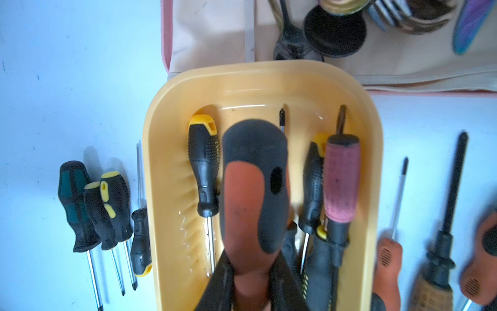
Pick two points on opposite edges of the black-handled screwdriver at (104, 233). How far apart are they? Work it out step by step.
True size ≈ 16.1 cm
Edge pixels: (89, 183), (123, 295)
Apparent size = √((123 − 89)² + (295 − 183)²) = 117 px
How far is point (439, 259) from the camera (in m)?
0.15
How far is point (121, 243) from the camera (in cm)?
23.7
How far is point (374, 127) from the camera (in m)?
0.10
